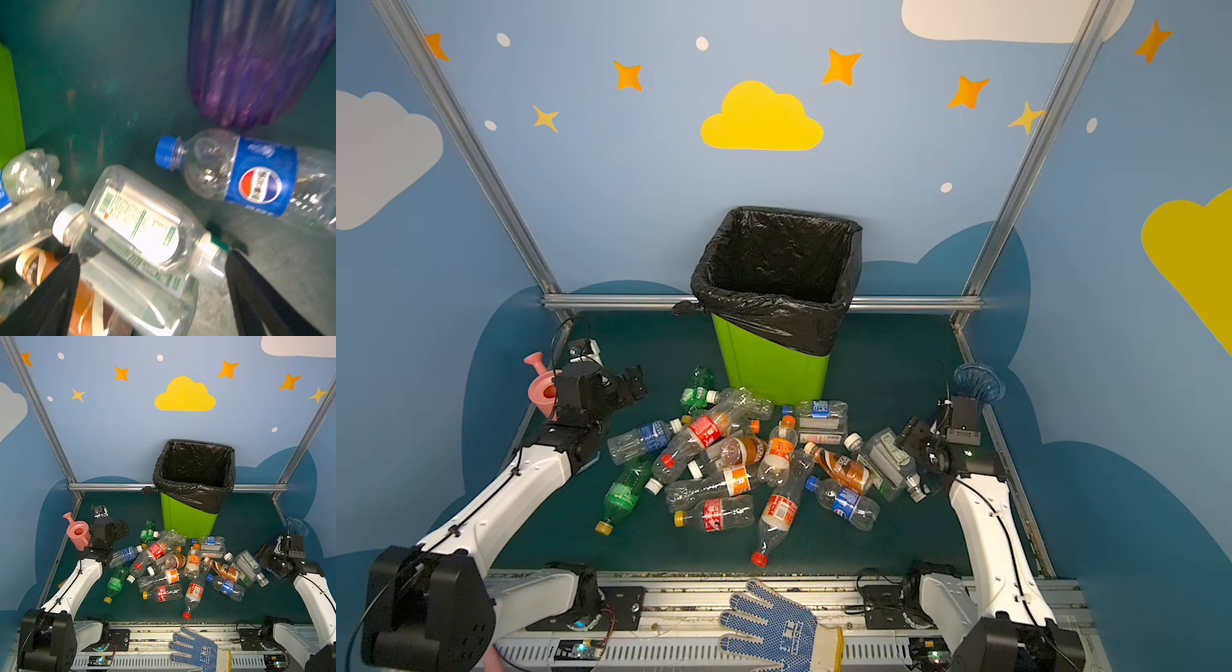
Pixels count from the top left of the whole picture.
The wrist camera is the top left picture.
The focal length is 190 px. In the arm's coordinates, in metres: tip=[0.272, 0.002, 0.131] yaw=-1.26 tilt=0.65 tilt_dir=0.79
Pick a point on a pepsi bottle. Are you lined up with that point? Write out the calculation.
Pepsi bottle: pixel (260, 180)
Where the gripper would land if it went straight down: (171, 226)
Offset right in the picture ≈ 0.068 m
Offset up in the picture ≈ 0.036 m
Picture right, in the arm's axes = (cos(yaw), sin(yaw)) = (cos(-1.26), sin(-1.26)) = (0.306, -0.952)
Picture up, in the arm's axes = (-sin(yaw), cos(yaw)) = (0.952, 0.306)
Move = offset right × picture right + offset up × picture up = 0.068 × (0.306, -0.952) + 0.036 × (0.952, 0.306) = (0.055, -0.054) m
Goal = tip + move = (0.272, 0.002) + (0.055, -0.054) = (0.327, -0.052) m
Length of the move = √(0.055² + (-0.054)²) = 0.077 m
Lined up (within 0.02 m)? 0.077 ≥ 0.02, so no
